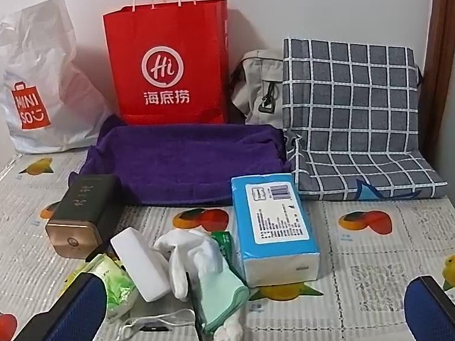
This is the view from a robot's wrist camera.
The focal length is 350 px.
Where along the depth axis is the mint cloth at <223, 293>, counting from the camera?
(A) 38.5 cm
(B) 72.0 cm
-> A
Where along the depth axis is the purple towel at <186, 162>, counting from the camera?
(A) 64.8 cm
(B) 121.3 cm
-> A
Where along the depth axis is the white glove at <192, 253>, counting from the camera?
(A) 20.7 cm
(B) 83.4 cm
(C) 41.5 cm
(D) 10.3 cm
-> C
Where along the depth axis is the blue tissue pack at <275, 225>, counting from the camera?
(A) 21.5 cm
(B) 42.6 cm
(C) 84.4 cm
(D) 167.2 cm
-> B
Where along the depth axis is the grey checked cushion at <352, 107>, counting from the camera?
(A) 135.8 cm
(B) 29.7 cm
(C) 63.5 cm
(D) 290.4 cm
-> C
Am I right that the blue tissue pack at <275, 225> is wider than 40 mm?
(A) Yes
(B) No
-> A
